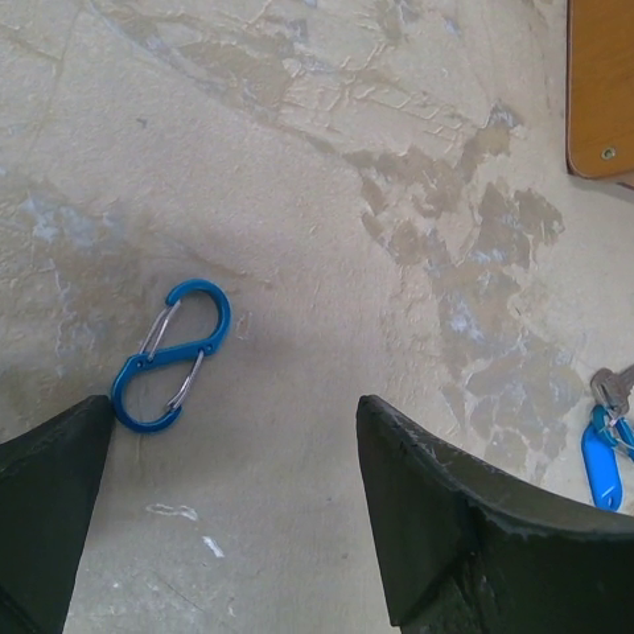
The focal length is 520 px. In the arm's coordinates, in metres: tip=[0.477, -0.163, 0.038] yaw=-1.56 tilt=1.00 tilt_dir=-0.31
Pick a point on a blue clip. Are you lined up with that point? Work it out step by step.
Blue clip: pixel (145, 359)
Going straight down, the gripper lands at: (204, 403)
Gap right in the image ≈ -0.020 m
Gap up in the image ≈ 0.014 m
Image right, in the arm's axes = (cos(yaw), sin(yaw)) = (cos(-1.56), sin(-1.56)) = (0.011, -1.000)
Image up, in the arm's axes = (-sin(yaw), cos(yaw)) = (1.000, 0.011)
Move = gap right * image right + gap up * image up = -0.020 * (0.011, -1.000) + 0.014 * (1.000, 0.011) = (0.014, 0.020) m
Target = tip + move = (0.477, -0.163) + (0.014, 0.020) = (0.491, -0.143) m
Length of the move = sqrt(0.014^2 + 0.020^2) = 0.024 m
Lined up (within 0.02 m)? 0.024 >= 0.02, so no
